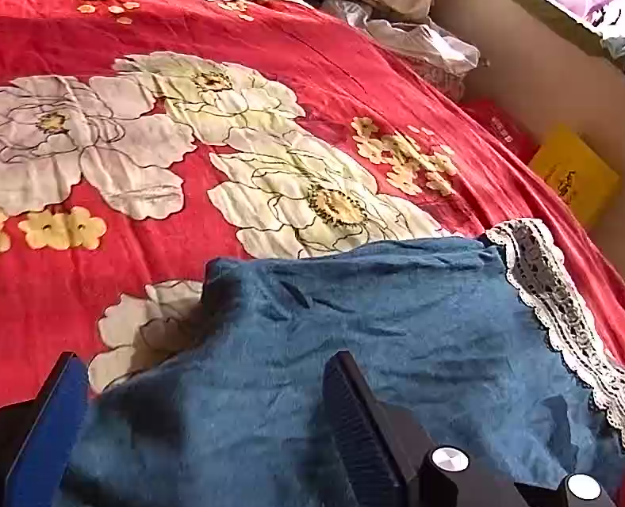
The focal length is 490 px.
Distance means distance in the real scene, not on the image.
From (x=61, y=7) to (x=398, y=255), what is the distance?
42.9 cm

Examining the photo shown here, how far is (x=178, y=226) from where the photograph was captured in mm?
254

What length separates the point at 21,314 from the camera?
179 mm

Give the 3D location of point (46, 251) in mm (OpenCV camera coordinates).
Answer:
(-124, -1, 205)

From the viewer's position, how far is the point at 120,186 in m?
0.254

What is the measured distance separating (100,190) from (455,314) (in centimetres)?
21.1

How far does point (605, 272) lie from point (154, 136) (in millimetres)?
454

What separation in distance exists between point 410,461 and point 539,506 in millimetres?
28

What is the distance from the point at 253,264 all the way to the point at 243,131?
0.532 feet

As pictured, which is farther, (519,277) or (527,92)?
(527,92)

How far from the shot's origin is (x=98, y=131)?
0.912ft

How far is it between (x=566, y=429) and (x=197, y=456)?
0.748 ft

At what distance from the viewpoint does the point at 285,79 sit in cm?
44.0

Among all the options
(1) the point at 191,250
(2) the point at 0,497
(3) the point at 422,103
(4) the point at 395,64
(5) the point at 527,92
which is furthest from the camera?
(5) the point at 527,92

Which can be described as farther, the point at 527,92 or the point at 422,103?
the point at 527,92

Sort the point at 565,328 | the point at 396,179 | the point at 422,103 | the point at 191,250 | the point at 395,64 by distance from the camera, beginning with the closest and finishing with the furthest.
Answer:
the point at 191,250, the point at 565,328, the point at 396,179, the point at 422,103, the point at 395,64

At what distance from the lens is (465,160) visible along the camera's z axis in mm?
466

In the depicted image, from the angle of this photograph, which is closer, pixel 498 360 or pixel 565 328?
pixel 498 360

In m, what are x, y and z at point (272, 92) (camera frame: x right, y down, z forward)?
(-0.031, -0.140, 0.411)

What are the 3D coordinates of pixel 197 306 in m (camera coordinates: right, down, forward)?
(-0.053, 0.025, 0.224)

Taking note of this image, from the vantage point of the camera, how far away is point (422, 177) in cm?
41.0

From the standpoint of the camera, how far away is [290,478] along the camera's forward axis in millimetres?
169

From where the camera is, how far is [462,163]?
0.453m
